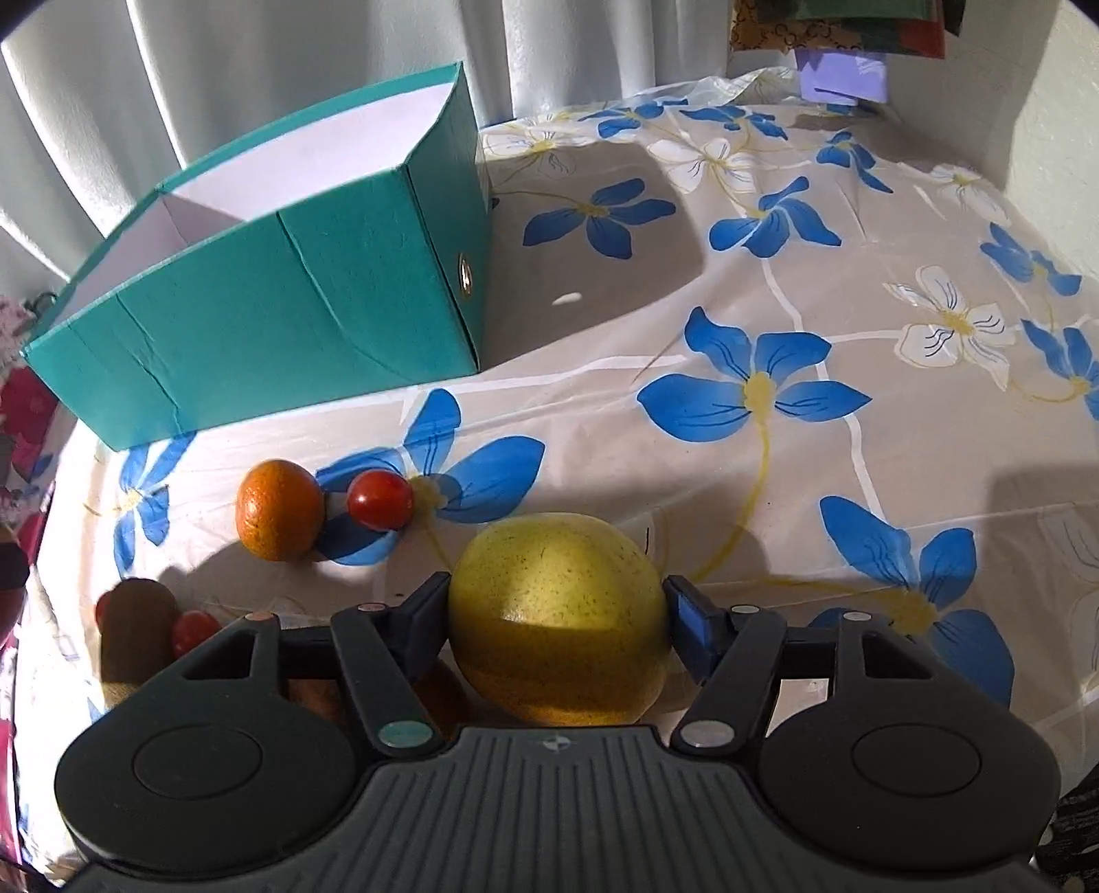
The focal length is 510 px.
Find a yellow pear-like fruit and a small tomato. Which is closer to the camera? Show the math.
Yellow pear-like fruit: at (560, 619), depth: about 10.5 cm
Small tomato: at (196, 629), depth: about 16.4 cm
Compare the depths: 10.5 < 16.4
Answer: yellow pear-like fruit
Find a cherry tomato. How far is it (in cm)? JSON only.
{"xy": [380, 500], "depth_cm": 18.8}
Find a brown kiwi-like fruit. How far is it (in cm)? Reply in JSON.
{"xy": [138, 619], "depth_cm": 15.5}
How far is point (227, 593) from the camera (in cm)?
19.4
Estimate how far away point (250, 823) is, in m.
0.036
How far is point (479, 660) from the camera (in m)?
0.112
